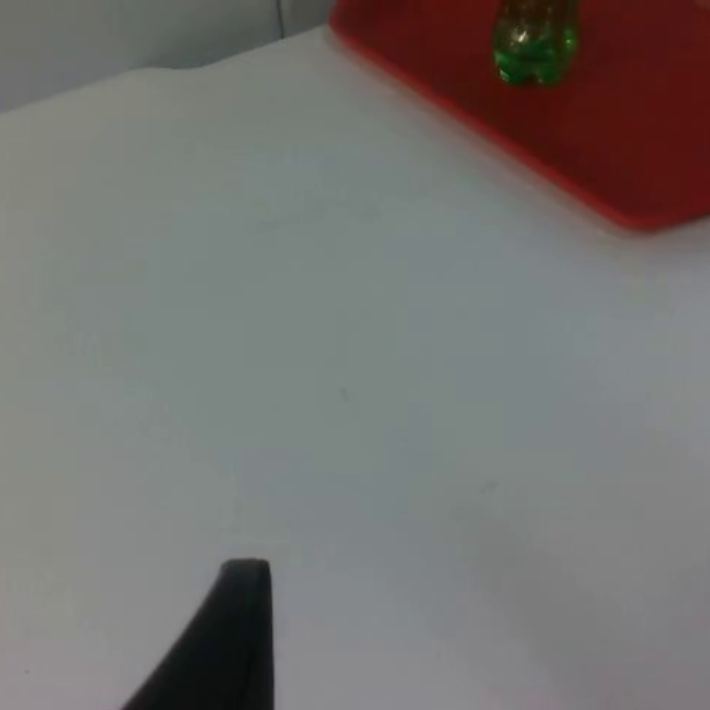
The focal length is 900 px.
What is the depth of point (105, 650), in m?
0.418
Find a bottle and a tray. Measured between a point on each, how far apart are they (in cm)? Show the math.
Bottle: at (533, 42), depth ≈ 64.7 cm
Tray: at (673, 132), depth ≈ 62.3 cm
Offset across the image ≈ 11.4 cm
Depth offset = 64.7 - 62.3 = 2.4 cm
Straight-line distance = √(offset across the image² + depth offset²) = √(11.4² + 2.4²) = 11.6 cm
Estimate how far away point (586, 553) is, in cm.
42.8
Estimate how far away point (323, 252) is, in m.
0.582
